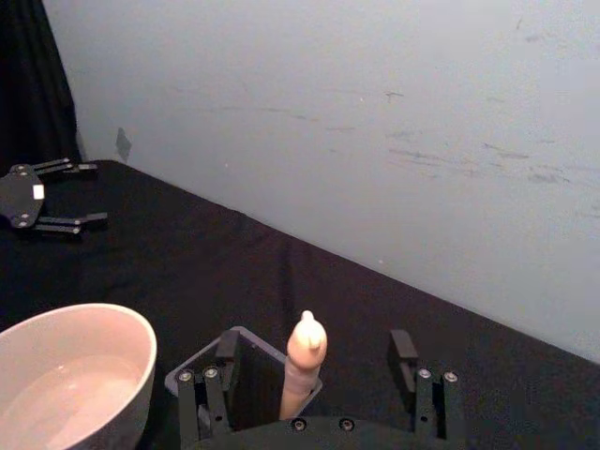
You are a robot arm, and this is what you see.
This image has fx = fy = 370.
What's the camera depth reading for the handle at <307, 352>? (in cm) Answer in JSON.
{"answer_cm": 15.6}
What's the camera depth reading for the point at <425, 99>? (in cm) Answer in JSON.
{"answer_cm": 36.9}
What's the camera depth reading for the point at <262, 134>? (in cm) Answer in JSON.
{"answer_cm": 52.6}
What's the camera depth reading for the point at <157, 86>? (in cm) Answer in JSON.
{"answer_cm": 64.0}
